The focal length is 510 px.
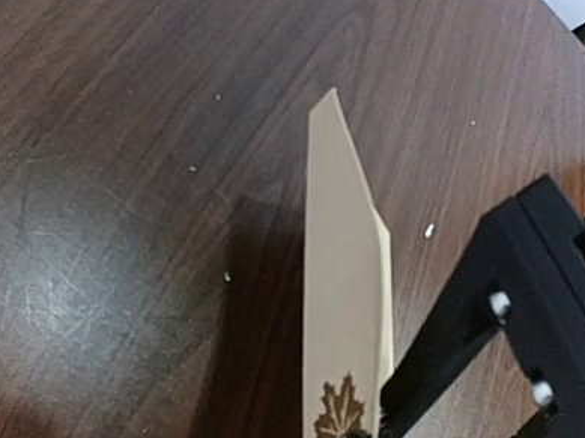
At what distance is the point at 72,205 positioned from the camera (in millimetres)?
190

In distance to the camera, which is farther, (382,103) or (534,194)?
(382,103)

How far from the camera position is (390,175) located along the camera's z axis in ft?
0.910

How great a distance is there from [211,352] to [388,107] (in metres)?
0.177

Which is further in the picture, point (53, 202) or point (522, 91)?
point (522, 91)

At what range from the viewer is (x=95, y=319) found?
182 millimetres

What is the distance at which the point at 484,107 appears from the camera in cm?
34.4

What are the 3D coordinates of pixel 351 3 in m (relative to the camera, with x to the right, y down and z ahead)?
(0.035, -0.139, 0.305)

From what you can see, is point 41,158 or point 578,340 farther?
point 41,158

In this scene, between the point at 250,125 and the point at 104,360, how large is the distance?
0.417ft

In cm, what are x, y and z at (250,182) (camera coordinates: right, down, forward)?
(-1.9, -1.6, 23.3)

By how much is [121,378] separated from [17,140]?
0.331 ft

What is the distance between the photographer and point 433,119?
12.21 inches

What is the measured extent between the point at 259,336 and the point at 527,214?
0.144 m

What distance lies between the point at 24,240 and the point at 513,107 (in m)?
0.348

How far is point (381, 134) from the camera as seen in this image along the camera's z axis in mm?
282

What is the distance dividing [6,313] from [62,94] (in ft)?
0.305

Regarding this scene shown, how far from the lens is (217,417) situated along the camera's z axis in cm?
19.3

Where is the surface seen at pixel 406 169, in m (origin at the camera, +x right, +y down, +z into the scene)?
(0.065, -0.028, 0.284)

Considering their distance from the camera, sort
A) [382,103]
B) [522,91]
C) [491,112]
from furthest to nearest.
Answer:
1. [522,91]
2. [491,112]
3. [382,103]

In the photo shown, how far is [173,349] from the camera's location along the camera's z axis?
0.634ft

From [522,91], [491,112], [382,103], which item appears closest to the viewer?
[382,103]

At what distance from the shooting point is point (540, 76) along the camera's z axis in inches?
16.08
